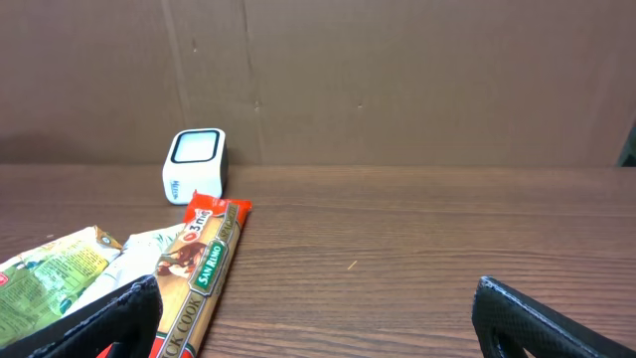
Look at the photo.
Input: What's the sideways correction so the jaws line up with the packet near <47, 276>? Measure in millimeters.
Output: From here, 235 millimeters left.
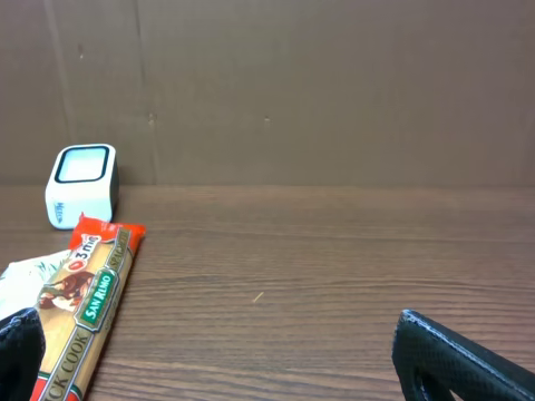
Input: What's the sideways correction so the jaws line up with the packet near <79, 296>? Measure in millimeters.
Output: From here, 127 millimeters left.
